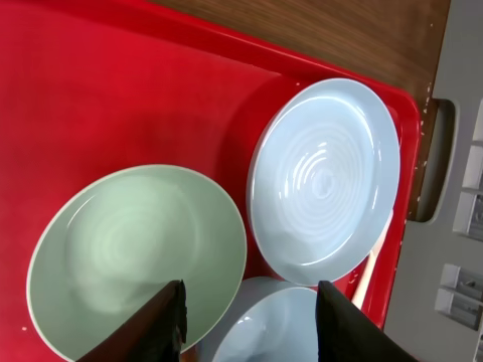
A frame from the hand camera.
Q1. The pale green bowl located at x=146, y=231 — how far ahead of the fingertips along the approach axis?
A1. around 111 mm

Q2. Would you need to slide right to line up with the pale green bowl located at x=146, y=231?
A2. no

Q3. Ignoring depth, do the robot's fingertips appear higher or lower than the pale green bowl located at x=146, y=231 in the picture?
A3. lower

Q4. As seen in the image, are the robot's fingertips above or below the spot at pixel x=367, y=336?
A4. above

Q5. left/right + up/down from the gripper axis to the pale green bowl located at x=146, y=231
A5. 71 mm left / 54 mm down

